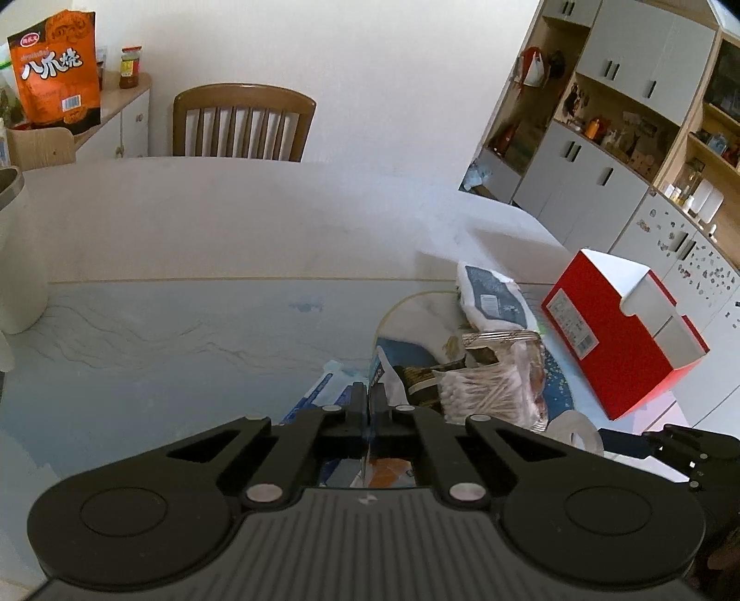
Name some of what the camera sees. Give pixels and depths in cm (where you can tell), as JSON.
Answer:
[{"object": "wooden chair", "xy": [243, 123], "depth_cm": 91.5}, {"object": "white container", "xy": [19, 259]}]

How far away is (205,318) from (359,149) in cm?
106.8

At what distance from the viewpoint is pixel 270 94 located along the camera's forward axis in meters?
0.845

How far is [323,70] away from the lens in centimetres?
90.7

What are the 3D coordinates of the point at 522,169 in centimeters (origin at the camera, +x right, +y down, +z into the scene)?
(123.4, -108.0, 237.1)

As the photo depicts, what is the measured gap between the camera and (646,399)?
319 millimetres

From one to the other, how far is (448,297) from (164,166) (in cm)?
45.7

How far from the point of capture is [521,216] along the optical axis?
2.301 feet

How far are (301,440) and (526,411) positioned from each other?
25.3 centimetres

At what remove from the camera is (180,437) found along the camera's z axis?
20.0 centimetres

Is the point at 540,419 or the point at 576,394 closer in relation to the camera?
the point at 540,419

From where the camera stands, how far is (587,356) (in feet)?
1.236

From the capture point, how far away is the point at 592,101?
182.5cm

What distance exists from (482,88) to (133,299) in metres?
1.327

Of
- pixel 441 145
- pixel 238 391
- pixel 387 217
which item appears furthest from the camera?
pixel 441 145

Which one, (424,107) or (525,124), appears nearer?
(424,107)

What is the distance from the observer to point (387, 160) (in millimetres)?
1231

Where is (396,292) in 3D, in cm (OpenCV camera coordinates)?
(3.4, -1.6, 38.8)
